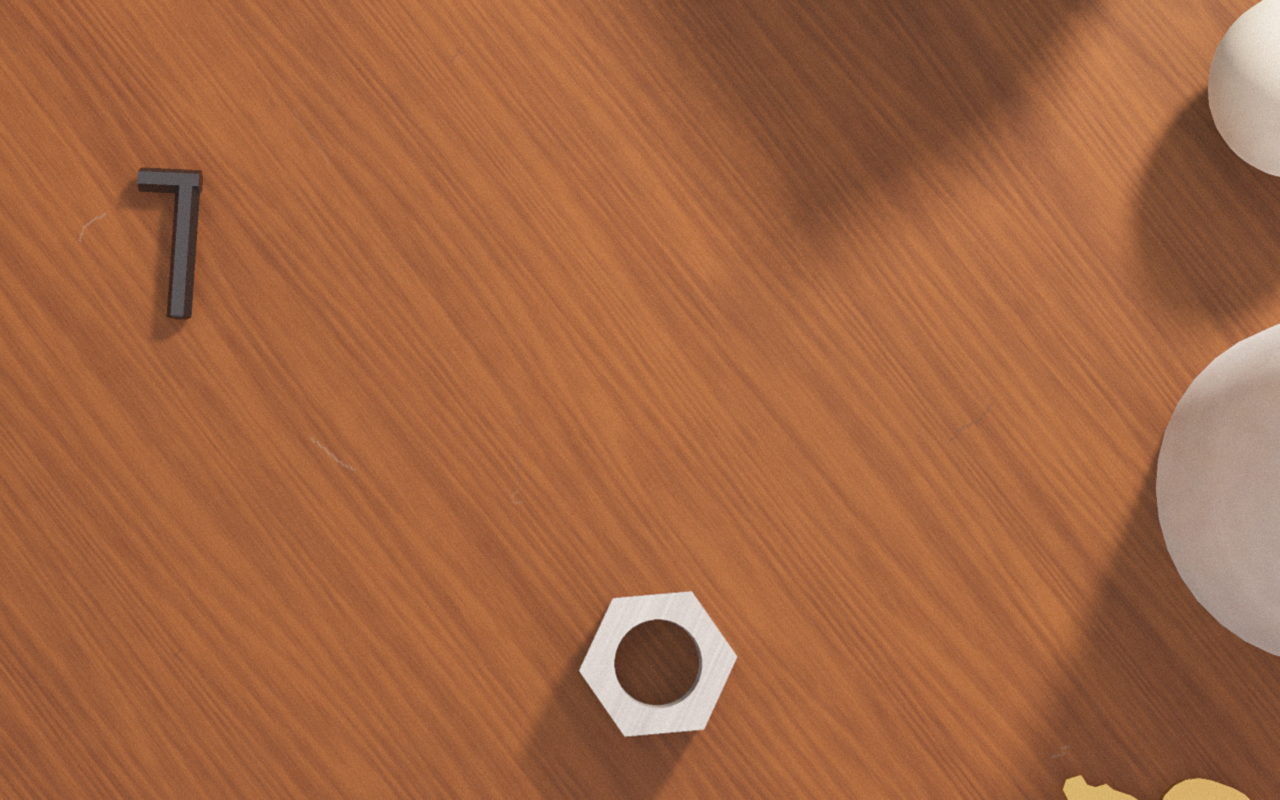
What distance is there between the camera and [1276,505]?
422 mm

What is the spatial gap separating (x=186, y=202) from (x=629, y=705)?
0.162 meters

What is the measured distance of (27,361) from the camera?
19.97 inches

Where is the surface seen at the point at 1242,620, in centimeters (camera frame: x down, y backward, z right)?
(5.2, -48.6, 14.1)

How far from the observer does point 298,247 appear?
0.511 metres

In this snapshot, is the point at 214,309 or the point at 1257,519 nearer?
the point at 1257,519

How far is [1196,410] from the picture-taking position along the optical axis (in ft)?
1.604

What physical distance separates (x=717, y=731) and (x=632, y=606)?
40 mm

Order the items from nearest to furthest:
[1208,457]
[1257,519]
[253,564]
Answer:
1. [1257,519]
2. [1208,457]
3. [253,564]

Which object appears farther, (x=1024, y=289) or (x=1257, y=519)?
(x=1024, y=289)

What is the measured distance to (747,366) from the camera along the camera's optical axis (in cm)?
51.1

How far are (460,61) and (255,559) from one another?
133mm

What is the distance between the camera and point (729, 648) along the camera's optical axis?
0.486 meters

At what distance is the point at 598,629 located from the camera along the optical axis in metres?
0.492

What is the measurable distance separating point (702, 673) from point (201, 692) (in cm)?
12.1

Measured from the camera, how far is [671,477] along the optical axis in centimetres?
50.7

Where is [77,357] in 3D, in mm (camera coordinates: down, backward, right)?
(-10, -508, -137)
